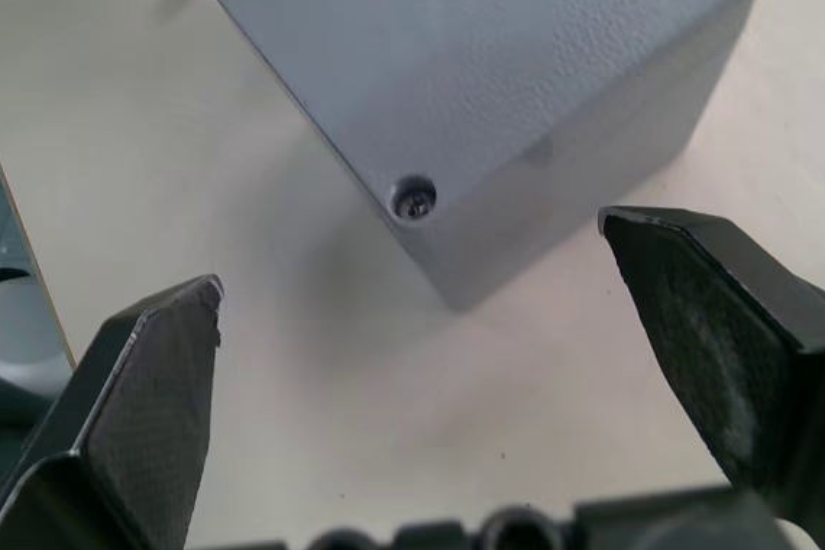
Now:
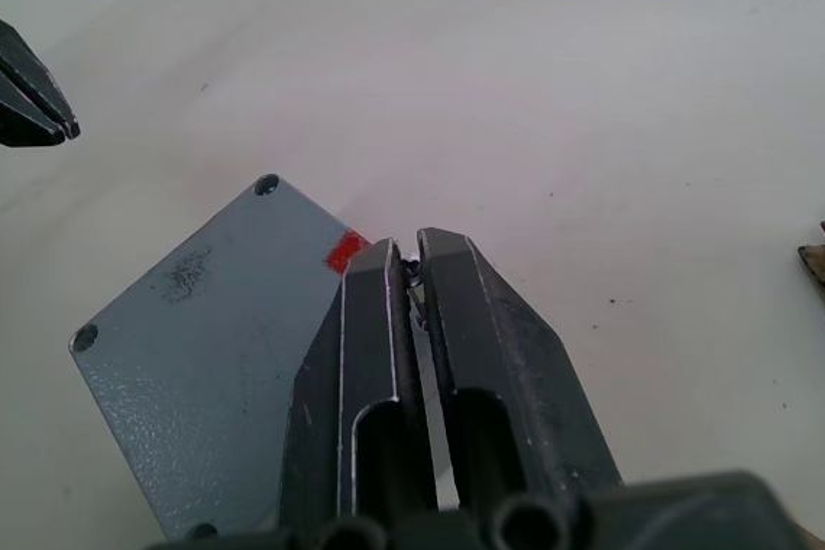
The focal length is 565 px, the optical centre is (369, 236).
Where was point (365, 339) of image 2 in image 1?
on the gripper
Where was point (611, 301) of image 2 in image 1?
out of view
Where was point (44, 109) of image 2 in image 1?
out of view
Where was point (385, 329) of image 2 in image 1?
on the gripper
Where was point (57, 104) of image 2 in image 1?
out of view
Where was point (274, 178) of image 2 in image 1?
out of view
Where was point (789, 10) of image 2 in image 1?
out of view
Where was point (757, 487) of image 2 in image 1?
on the gripper
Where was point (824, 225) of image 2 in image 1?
out of view
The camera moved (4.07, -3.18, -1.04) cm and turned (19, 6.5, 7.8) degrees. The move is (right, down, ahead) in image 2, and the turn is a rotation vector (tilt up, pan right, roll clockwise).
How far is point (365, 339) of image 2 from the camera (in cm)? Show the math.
Match in image 1: it moves with the camera, so can't triangulate
Estimated depth ≈ 7.5 cm
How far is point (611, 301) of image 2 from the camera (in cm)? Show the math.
Match in image 1: out of view, so can't triangulate
Estimated depth ≈ 16.9 cm
